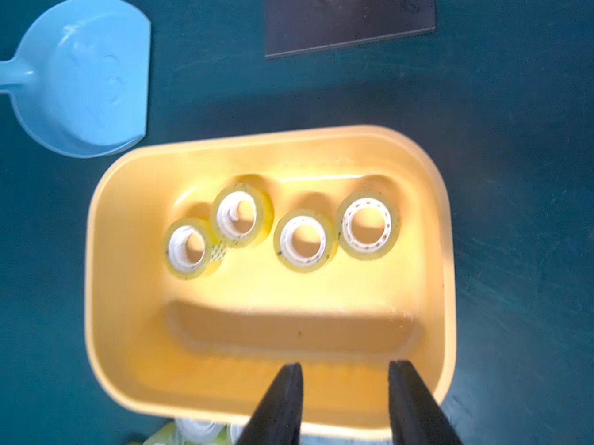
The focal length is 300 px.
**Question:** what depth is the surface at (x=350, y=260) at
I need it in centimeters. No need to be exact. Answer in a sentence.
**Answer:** Measured from the camera, the surface at (x=350, y=260) is 23 centimeters away.

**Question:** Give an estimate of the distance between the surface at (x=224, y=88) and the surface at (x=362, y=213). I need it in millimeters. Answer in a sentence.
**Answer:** The distance of the surface at (x=224, y=88) from the surface at (x=362, y=213) is about 162 millimeters.

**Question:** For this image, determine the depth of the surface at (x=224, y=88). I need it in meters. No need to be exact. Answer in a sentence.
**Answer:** Relative to the camera, the surface at (x=224, y=88) sits at a depth of 0.27 meters.

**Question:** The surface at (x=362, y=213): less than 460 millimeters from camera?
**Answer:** yes

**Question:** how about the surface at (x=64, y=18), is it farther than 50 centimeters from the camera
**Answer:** no

